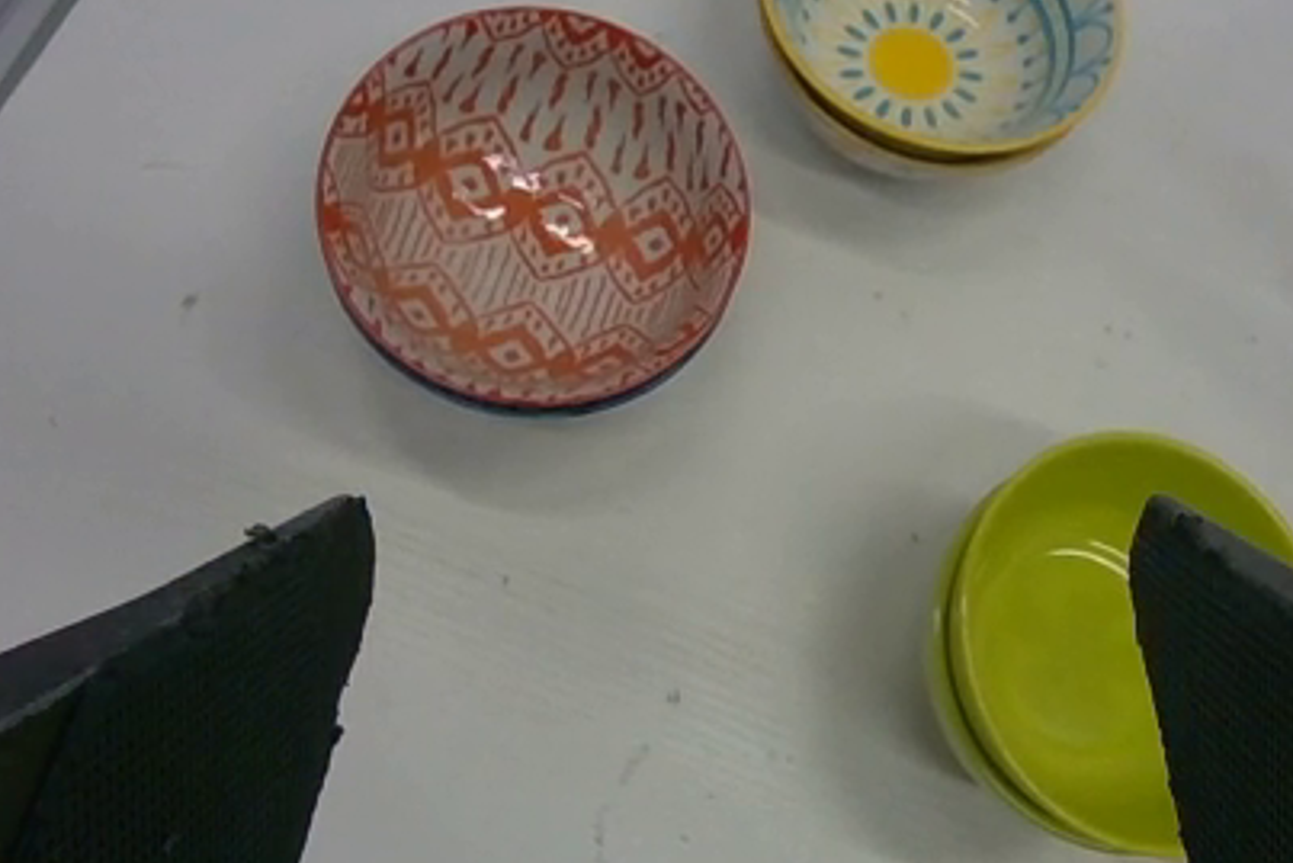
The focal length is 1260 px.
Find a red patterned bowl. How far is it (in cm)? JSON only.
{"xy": [534, 190], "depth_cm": 39.4}
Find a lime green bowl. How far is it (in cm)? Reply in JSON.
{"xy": [1047, 659], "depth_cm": 37.5}
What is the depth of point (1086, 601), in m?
0.383
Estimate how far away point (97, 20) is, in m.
0.414
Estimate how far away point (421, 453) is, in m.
0.388
